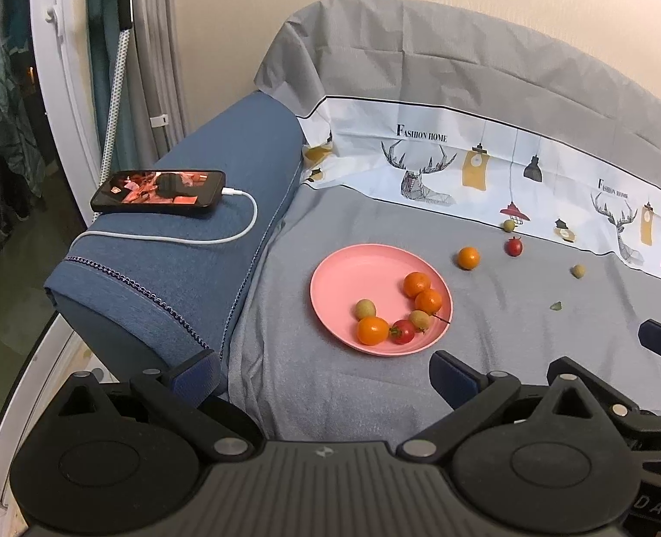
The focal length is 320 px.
Q: Please compare pixel x=143, y=252 and pixel x=88, y=141 and say which is nearer to the camera.
A: pixel x=143, y=252
Q: Quick one: depth of pixel x=424, y=421? Round it.
A: ~13 in
Q: Any idea how far pixel x=88, y=141 is from pixel x=336, y=113? Round it.
A: ~32 in
